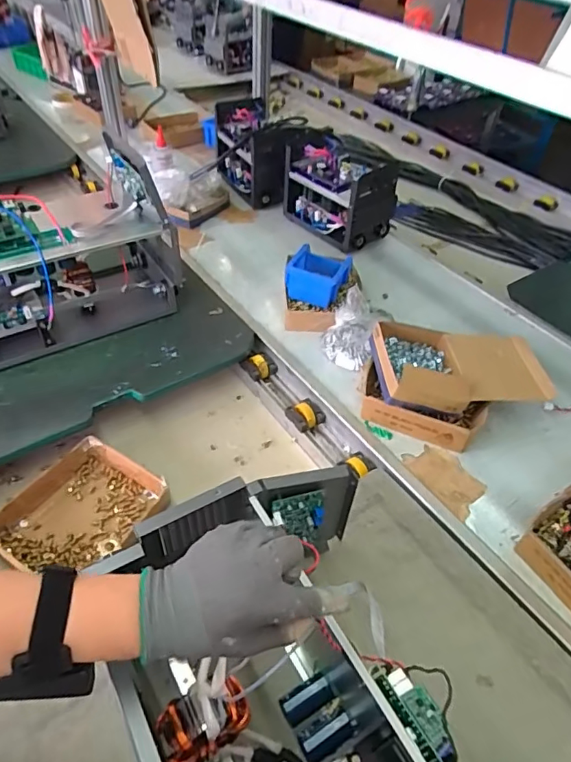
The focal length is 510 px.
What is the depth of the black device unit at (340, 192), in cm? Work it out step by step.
Endpoints: (337, 137), (337, 248)
True span ≈ 27.8 cm
Span in the image = 248 − 137 = 111 px
Depth = focal length × true span / span in the image = 510 × 27.8 / 111 = 127.7 cm
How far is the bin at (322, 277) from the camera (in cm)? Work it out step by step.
Endpoints: (286, 264), (347, 281)
True span ≈ 13.2 cm
Span in the image = √((347 − 286)² + (281 − 264)²) = 63 px
Depth = focal length × true span / span in the image = 510 × 13.2 / 63 = 106.9 cm
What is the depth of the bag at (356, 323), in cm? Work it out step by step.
Endpoints: (368, 301), (332, 363)
True span ≈ 13.8 cm
Span in the image = √((368 − 332)² + (363 − 301)²) = 72 px
Depth = focal length × true span / span in the image = 510 × 13.8 / 72 = 97.8 cm
